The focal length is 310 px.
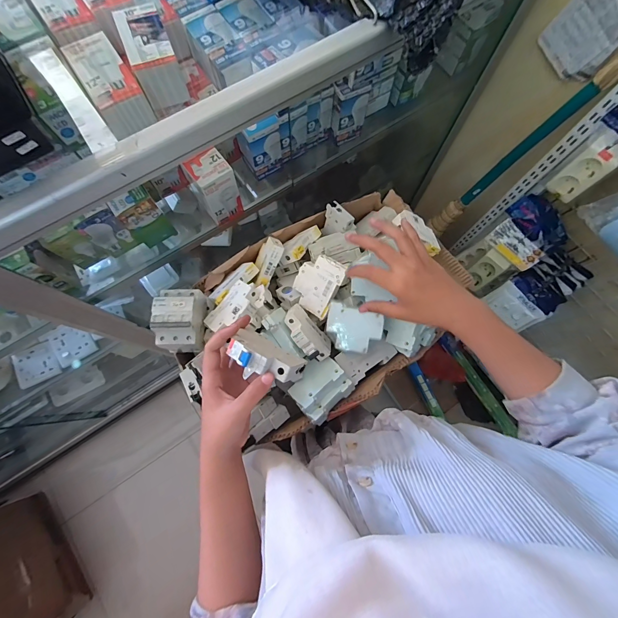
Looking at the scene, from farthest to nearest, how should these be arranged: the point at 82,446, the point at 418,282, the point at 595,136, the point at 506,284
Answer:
the point at 82,446, the point at 506,284, the point at 595,136, the point at 418,282

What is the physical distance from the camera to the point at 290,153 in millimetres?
637

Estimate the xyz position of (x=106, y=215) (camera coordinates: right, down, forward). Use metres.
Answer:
(-0.327, -0.150, 0.504)

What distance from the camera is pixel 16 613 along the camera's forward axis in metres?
0.91

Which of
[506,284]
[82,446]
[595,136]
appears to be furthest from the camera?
[82,446]

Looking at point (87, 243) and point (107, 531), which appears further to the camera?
point (107, 531)

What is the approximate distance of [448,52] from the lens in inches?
27.01

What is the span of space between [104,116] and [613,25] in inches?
31.80

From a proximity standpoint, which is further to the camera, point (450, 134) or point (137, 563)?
point (137, 563)

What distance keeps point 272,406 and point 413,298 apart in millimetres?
248

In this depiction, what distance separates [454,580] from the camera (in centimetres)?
17.7

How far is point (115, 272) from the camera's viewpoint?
2.599 feet

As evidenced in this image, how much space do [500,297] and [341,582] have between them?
714 mm

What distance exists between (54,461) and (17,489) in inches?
5.20

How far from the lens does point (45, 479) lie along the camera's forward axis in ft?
4.16

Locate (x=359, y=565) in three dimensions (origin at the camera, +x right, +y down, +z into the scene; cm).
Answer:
(3.1, 15.9, 19.4)

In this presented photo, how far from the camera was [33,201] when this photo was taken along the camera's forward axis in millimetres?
354

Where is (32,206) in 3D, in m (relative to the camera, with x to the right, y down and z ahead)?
(-0.306, -0.113, 0.345)

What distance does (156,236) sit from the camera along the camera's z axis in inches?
23.61

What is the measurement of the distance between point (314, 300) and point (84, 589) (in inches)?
59.77

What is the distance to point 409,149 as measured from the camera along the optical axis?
3.279 ft

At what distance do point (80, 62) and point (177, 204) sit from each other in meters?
0.39

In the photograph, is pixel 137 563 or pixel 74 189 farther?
pixel 137 563
